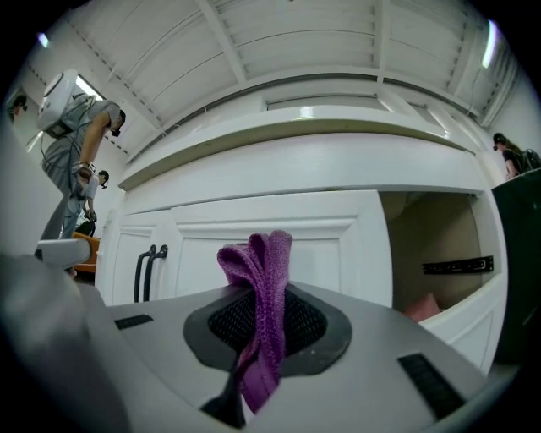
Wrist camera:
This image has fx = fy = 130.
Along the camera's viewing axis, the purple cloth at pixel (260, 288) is 85 mm out.
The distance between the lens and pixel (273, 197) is 139 mm.
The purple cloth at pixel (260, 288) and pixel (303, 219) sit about 74 mm from each other.
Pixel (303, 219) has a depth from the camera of 124 mm.
